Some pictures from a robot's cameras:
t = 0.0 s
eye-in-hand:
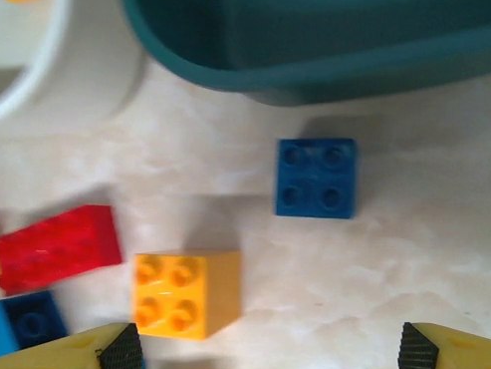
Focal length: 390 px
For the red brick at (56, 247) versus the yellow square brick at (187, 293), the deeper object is the red brick.
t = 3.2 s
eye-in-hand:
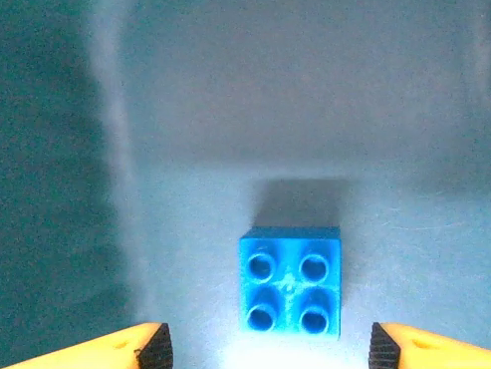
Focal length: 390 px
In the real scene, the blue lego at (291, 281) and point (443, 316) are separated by 2 in, point to point.
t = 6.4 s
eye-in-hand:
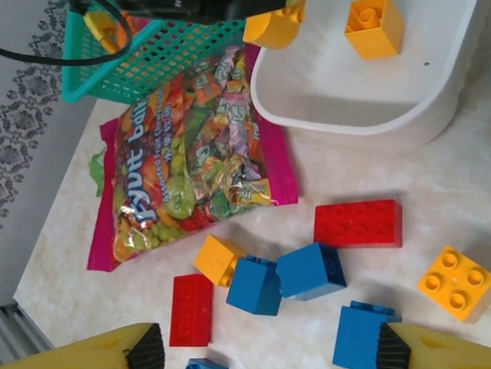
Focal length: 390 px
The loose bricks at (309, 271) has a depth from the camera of 11 in.
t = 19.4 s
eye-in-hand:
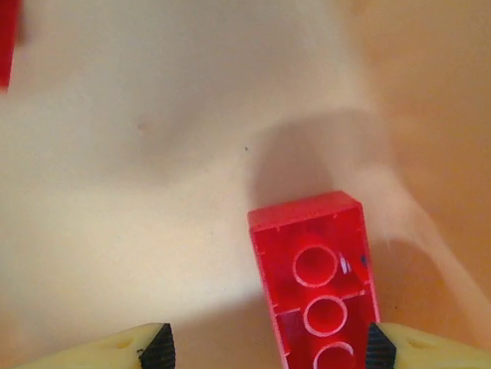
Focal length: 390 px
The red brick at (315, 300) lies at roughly 4 in from the camera.
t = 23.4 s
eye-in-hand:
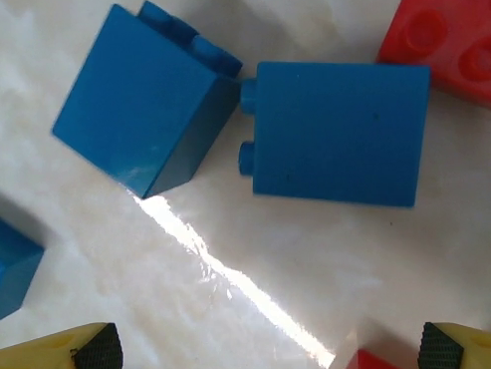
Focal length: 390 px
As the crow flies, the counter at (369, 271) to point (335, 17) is 3 in.
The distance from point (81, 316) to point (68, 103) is 4 in.
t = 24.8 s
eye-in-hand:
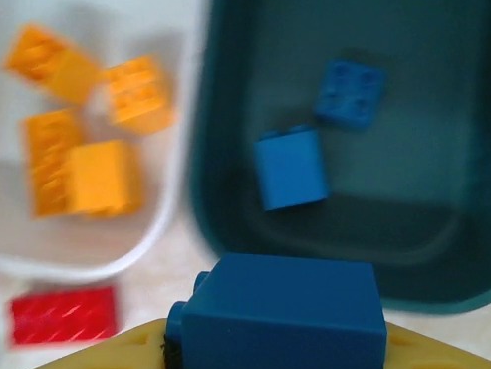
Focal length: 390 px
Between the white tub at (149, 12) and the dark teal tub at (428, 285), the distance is 9 in.
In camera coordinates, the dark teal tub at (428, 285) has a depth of 7 in.
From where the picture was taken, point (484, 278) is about 7 in away.
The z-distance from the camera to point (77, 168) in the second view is 5 in.
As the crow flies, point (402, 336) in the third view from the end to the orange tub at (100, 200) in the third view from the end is 4 in.
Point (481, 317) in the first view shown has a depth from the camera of 6 in.
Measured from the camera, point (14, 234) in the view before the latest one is 6 in away.
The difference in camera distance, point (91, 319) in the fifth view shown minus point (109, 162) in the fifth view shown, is 2 in.
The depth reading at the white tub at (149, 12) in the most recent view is 10 in.
